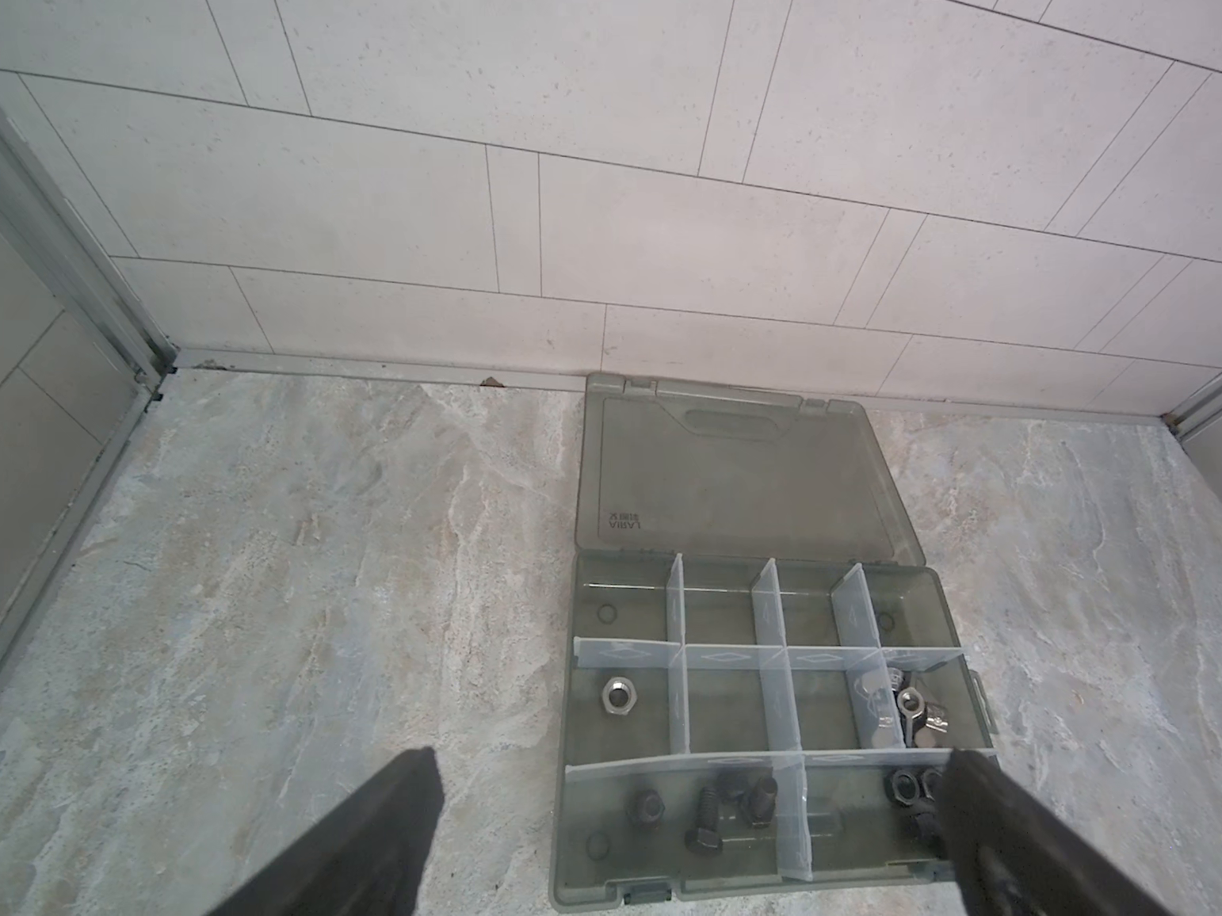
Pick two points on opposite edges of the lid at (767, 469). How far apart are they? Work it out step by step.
Physical size ≈ 31.2 cm
Edges: (583, 460), (890, 476)
Size in pixels = √((890 - 583)² + (476 - 460)²) = 307 px
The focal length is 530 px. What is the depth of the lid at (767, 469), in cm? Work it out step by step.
Distance from the camera = focal length · physical size / size in pixels = 530 · 31.2 / 307 = 53.9 cm
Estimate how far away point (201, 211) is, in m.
0.398
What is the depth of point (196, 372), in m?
0.456
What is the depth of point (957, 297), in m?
0.534
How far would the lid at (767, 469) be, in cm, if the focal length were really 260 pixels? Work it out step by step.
Distance from the camera = focal length · physical size / size in pixels = 260 · 31.2 / 307 = 26.4 cm
